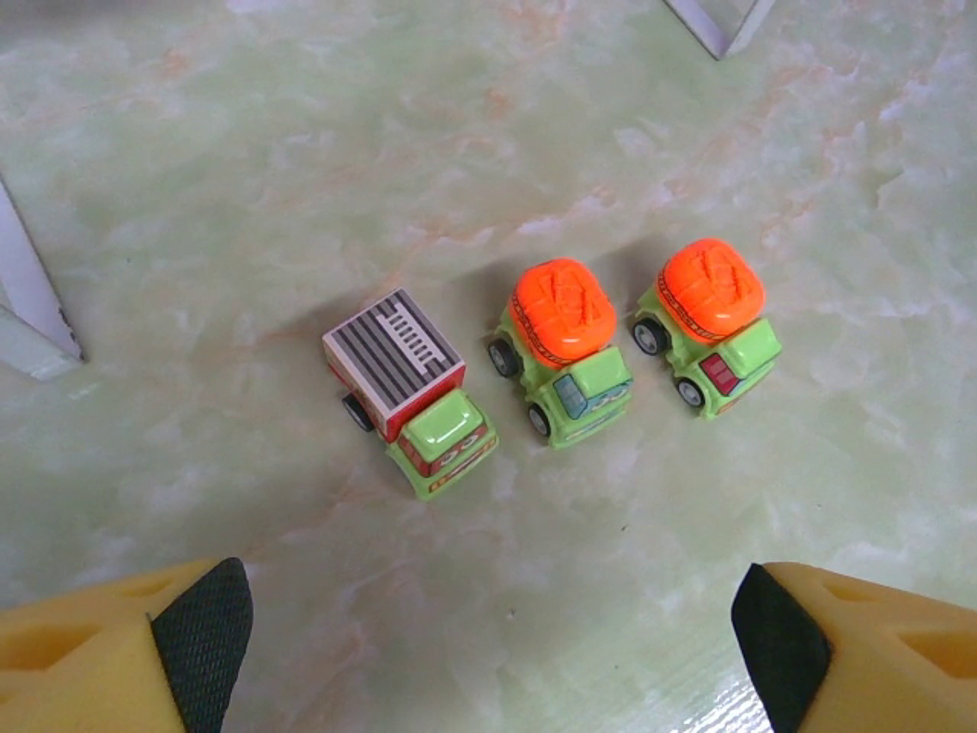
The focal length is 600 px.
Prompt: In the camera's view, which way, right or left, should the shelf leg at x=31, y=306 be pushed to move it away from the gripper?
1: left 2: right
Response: 1: left

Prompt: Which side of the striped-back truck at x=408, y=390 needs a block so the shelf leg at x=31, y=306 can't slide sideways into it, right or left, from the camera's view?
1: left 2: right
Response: 1: left

